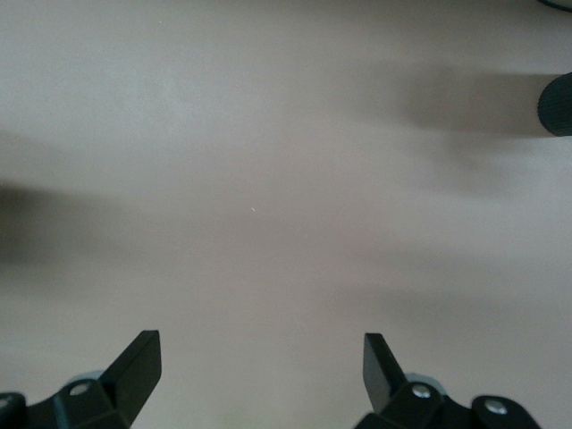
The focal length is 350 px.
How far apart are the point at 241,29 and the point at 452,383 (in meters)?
0.721

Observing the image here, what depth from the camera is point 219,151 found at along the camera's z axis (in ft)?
1.908

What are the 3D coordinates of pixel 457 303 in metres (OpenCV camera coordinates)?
(0.298, 0.155, 0.607)

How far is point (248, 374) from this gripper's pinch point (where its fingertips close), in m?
0.545

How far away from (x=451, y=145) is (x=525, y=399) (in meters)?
0.490

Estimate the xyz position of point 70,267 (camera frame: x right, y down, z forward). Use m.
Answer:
(-0.400, 0.095, 0.629)

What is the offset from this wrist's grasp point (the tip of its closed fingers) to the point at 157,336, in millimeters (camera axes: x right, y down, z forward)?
(-53, 0, 5)

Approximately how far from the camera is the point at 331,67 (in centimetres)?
55.2

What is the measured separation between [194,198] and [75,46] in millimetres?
315

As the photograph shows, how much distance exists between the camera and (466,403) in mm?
636

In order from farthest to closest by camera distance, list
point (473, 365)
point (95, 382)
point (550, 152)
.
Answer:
point (473, 365) → point (550, 152) → point (95, 382)

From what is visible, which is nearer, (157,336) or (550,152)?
(157,336)

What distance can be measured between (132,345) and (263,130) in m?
0.480

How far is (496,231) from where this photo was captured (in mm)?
583

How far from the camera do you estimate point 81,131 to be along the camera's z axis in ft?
1.925

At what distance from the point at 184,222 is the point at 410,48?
1.538 feet

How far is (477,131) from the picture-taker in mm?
558

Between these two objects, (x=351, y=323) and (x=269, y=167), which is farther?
(x=351, y=323)

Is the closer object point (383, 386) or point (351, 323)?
point (383, 386)

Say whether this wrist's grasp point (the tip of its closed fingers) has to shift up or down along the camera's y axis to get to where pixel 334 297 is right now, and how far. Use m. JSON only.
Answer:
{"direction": "down", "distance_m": 0.085}

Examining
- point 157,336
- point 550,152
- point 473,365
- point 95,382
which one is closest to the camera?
point 95,382

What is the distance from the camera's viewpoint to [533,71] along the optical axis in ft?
1.769

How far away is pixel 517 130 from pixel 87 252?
76.6 cm

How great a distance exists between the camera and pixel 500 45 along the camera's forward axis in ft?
1.756

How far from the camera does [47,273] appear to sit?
2.074ft

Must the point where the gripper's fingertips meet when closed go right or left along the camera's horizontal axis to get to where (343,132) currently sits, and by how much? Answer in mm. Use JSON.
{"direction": "right", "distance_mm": 102}

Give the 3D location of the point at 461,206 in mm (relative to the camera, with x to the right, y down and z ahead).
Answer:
(291, -17, 579)
